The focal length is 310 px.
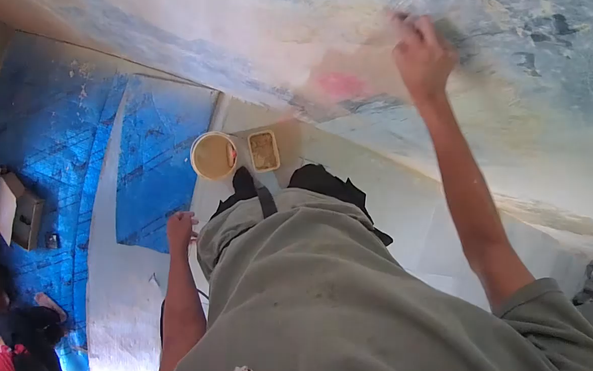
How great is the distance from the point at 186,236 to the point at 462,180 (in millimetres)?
522

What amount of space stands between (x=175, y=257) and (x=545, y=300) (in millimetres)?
566

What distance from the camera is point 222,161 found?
129.8 centimetres

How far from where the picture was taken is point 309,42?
0.591 metres

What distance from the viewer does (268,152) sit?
1.378 meters

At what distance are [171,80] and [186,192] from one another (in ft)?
1.628

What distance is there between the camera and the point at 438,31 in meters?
0.350

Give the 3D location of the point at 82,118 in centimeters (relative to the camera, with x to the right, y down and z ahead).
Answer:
(-101.3, -30.7, 117.6)

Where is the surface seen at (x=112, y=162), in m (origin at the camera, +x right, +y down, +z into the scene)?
(-0.855, -0.109, 1.253)

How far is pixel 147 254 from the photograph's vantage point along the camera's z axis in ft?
4.505

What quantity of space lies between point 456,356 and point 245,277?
243mm

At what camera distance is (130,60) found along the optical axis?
1156 millimetres

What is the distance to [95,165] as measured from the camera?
4.052 ft

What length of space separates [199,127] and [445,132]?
1.127 metres

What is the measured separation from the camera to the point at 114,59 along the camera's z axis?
1.182 m

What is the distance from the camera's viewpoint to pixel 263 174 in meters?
1.397

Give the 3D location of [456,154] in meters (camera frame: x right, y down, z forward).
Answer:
(0.218, -0.044, 0.388)

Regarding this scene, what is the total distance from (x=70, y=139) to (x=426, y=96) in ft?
4.935
